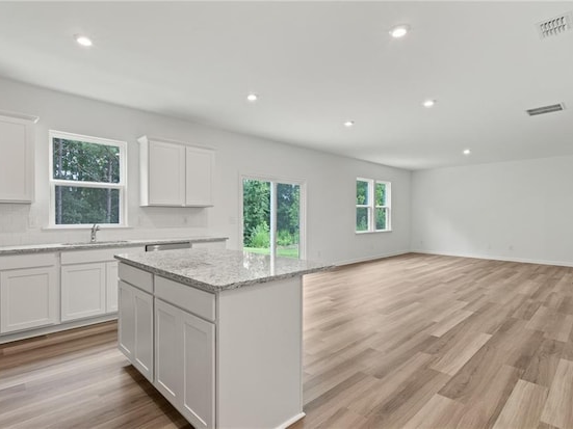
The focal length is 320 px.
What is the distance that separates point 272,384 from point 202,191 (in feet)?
10.9

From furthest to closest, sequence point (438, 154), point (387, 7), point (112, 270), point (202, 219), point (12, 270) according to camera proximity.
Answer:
point (438, 154), point (202, 219), point (112, 270), point (12, 270), point (387, 7)

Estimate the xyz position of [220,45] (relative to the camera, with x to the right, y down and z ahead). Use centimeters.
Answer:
(-54, -139, 263)

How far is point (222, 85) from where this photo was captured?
136 inches

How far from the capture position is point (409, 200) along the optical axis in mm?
10213

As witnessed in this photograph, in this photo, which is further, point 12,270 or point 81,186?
point 81,186

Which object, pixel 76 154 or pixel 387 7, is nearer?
pixel 387 7

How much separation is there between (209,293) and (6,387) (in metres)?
1.89

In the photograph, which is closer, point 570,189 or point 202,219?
point 202,219

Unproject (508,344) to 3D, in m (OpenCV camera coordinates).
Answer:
(2.05, 1.21, 3.10)

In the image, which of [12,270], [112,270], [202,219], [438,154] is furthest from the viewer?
[438,154]

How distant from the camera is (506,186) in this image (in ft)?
27.8

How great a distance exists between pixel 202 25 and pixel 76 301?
9.70ft

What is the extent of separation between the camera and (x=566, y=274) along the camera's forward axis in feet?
21.8

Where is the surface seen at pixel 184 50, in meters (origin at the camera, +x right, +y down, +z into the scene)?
(-0.87, -1.40, 2.72)

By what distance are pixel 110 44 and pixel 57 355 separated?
2682 mm

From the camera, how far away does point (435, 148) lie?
6781mm

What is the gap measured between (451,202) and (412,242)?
1704mm

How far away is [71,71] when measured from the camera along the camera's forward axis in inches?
121

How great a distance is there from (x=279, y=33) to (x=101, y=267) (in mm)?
2957

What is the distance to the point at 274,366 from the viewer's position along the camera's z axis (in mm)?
1809

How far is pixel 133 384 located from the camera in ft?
7.42

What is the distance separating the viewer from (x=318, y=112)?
4434 millimetres
